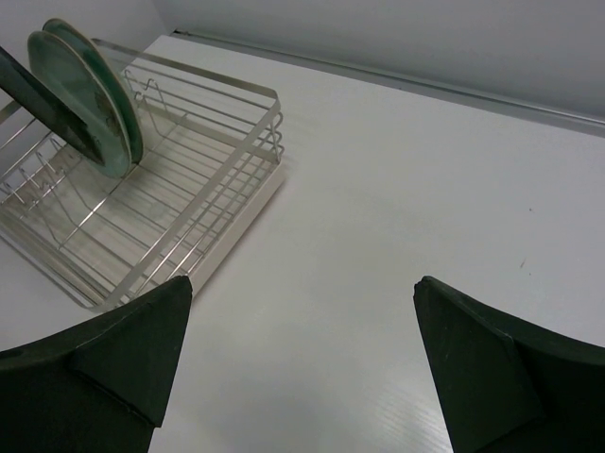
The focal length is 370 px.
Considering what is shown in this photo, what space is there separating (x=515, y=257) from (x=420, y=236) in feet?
0.349

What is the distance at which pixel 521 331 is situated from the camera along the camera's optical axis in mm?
88

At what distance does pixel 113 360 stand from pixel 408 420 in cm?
33.8

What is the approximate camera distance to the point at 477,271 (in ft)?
1.361

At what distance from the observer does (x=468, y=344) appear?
0.101 metres

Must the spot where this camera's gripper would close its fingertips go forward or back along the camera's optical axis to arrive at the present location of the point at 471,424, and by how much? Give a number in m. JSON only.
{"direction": "back", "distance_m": 0.049}

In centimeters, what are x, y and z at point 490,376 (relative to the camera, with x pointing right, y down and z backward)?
(4.4, 3.5, -8.9)

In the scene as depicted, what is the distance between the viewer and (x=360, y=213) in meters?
0.484

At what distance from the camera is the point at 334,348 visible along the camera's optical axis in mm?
404

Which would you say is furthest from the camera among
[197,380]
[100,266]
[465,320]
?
[100,266]

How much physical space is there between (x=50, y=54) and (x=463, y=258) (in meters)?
0.548

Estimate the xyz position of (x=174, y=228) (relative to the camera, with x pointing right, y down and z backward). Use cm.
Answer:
(-13.4, -0.2, -36.9)

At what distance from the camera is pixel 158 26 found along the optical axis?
0.905 m

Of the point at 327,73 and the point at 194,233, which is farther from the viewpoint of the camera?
the point at 327,73

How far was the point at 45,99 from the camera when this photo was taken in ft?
1.297

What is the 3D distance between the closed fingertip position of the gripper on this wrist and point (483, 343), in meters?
0.073

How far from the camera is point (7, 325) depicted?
50.7cm

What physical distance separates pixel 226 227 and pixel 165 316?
34.8 centimetres

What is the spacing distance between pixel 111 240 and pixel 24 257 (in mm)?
163

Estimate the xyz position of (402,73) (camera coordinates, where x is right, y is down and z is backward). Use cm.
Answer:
(15.9, -27.1, -63.3)

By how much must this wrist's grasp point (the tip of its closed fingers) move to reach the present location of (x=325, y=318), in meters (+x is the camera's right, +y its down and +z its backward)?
(0.021, 0.078, -0.274)

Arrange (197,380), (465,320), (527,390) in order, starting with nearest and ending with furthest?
(527,390)
(465,320)
(197,380)

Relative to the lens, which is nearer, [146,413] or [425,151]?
[146,413]

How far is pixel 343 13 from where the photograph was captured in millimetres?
617

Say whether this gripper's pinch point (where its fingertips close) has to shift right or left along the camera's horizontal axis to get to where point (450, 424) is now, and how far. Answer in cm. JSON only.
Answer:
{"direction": "right", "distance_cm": 4.7}

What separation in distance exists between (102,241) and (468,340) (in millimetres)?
542

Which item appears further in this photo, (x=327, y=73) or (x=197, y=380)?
(x=327, y=73)
